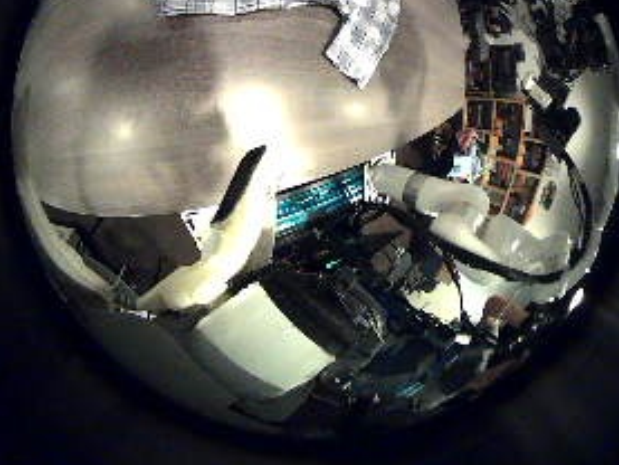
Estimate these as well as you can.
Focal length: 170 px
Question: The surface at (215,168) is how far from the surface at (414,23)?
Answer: Best guess: 22.6 in.

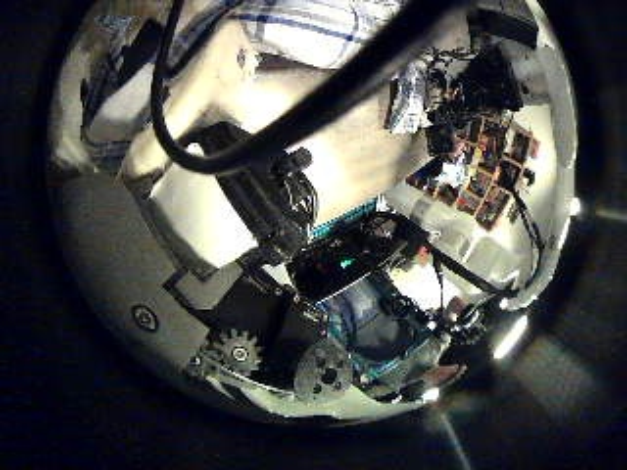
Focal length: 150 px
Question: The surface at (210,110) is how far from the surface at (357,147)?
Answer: Best guess: 7.7 in.

